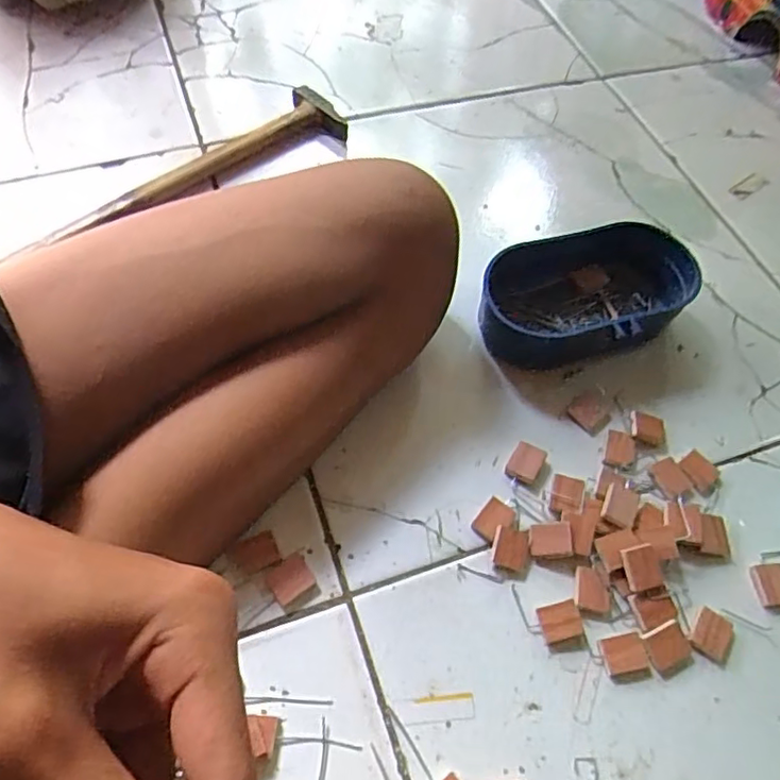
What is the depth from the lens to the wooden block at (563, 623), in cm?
35.7
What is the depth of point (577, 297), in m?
0.424
